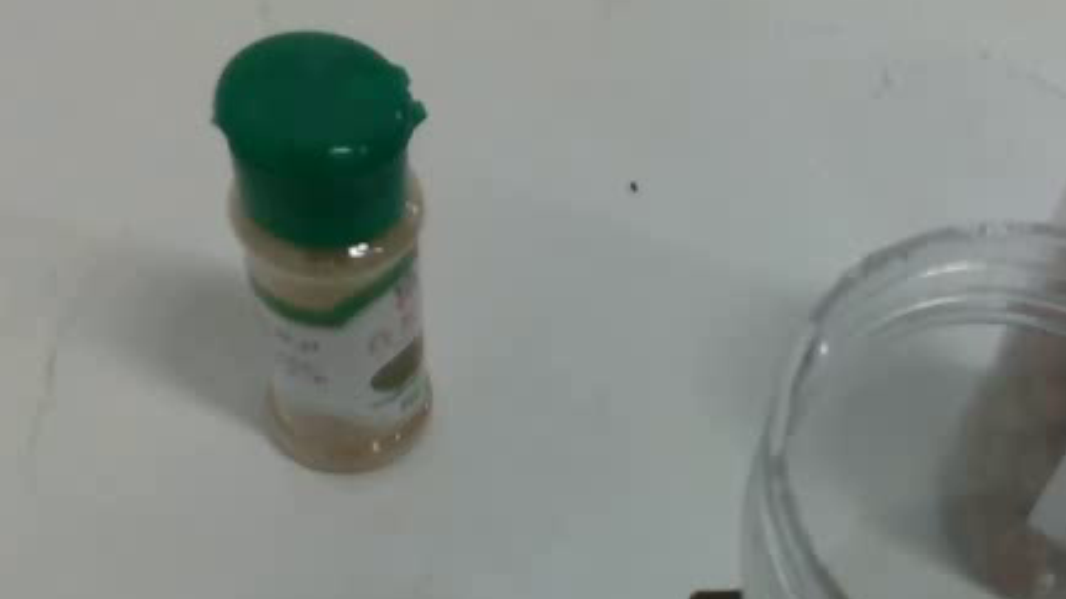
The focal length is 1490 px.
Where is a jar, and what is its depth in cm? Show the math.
Location: (320, 117)
Opposite edges: (247, 254), (417, 249)
Apparent span = sqrt((417 - 247)^2 + (254 - 249)^2) = 170 px
Physical span ≈ 3.3 cm
Distance from the camera = focal length * physical span / apparent span = 1490 * 3.3 / 170 = 28.9 cm
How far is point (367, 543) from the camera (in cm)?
34.9
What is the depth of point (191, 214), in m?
0.393
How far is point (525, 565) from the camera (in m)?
0.352
